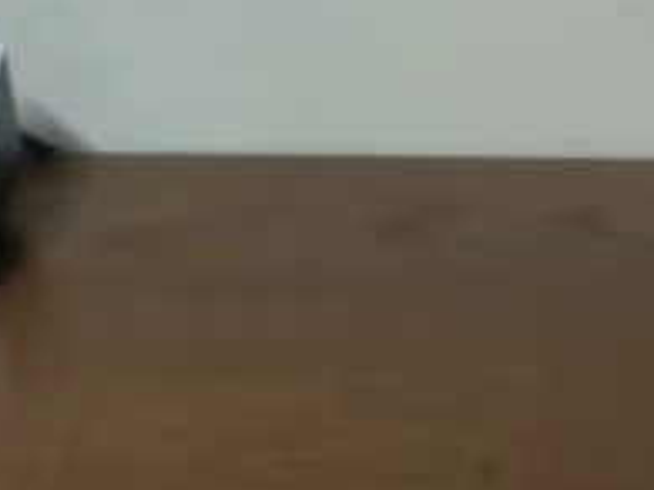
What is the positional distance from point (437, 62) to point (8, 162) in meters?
0.226

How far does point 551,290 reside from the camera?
1.582ft

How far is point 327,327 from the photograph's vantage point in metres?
0.462

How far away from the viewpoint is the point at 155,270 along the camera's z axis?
1.667 ft

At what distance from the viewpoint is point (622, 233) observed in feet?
1.743

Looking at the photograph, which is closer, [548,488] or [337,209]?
[548,488]

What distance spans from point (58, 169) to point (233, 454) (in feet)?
0.903

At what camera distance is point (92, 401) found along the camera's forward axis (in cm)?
42.0

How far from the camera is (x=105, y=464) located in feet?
1.268

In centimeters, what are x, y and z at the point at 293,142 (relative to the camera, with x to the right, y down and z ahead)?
(-1.7, -5.6, 61.9)

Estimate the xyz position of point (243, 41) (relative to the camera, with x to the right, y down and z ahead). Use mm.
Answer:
(-42, -106, 595)

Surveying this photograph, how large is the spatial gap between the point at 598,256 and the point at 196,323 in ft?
0.627

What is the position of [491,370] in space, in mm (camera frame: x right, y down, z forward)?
(66, 51, 429)

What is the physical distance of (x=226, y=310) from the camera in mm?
476

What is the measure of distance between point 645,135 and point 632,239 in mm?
101

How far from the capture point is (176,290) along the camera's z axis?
0.492 metres

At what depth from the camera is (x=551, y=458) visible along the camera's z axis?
1.239 ft

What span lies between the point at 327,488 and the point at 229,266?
16.3 cm

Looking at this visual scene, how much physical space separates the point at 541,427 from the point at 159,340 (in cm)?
16.2
